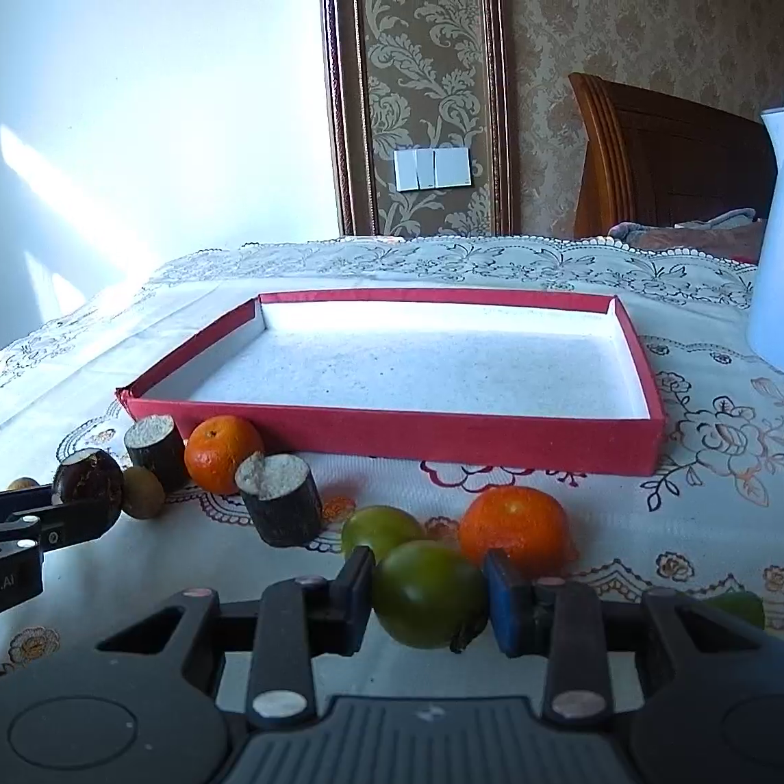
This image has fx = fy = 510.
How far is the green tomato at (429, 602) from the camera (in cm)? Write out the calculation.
True size ≈ 2.9 cm
Edges: (427, 649), (433, 539)
Apparent size = √((433 - 427)² + (649 - 539)²) = 110 px
Distance = focal length × true size / apparent size = 510 × 2.9 / 110 = 13.4 cm
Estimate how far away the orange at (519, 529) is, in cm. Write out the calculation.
True size ≈ 4.5 cm
Edges: (463, 515), (573, 544)
Apparent size = √((573 - 463)² + (544 - 515)²) = 114 px
Distance = focal length × true size / apparent size = 510 × 4.5 / 114 = 20.1 cm
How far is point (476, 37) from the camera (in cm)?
86.6
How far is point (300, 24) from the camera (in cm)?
74.6
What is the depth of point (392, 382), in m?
0.34
